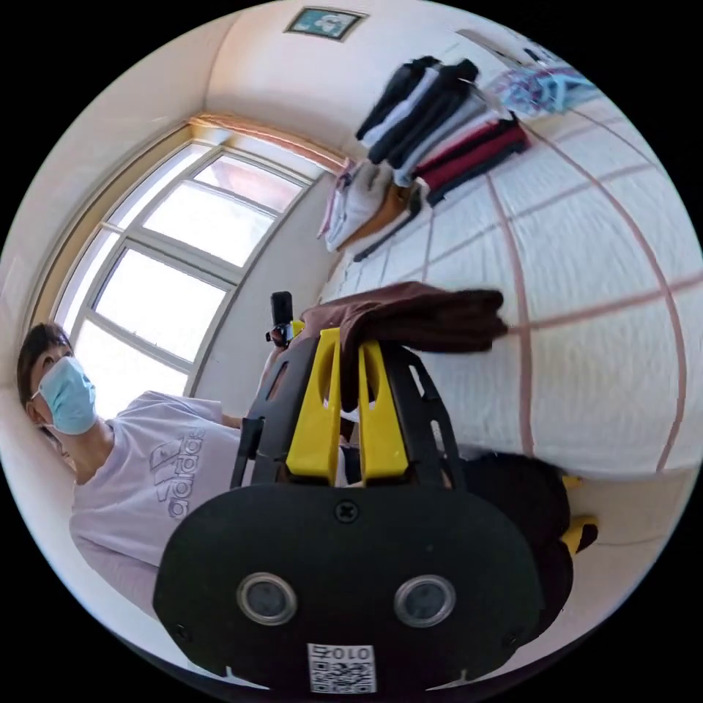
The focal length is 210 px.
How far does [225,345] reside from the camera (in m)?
1.26

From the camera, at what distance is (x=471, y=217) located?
33.6cm

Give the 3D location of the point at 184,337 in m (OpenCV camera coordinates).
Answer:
(-1.263, -0.174, 1.254)

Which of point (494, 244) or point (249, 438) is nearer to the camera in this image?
point (249, 438)

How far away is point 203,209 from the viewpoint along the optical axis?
1.31m

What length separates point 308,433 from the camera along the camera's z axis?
6.9 centimetres

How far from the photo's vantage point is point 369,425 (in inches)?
2.85

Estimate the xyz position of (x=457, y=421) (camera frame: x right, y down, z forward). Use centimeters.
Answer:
(13.6, 7.8, 23.8)

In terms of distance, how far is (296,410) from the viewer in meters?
0.08

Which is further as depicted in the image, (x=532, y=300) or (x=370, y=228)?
(x=370, y=228)

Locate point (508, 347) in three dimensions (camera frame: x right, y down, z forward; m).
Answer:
(0.189, -0.016, 0.205)

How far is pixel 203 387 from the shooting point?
3.919ft

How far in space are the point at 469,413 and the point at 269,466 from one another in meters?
0.24

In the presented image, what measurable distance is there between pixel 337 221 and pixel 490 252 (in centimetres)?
64.2

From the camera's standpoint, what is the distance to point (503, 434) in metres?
0.18

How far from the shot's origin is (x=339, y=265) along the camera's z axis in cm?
129.6

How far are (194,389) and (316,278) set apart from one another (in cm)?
121.6

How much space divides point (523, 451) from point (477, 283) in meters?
0.25

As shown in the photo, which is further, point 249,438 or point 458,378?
point 458,378

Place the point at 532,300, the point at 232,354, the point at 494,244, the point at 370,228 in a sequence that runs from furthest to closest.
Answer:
the point at 232,354 > the point at 370,228 > the point at 494,244 > the point at 532,300

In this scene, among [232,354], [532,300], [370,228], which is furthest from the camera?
[232,354]

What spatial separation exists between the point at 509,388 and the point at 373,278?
1.960ft

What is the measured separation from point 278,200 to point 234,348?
5.538 ft
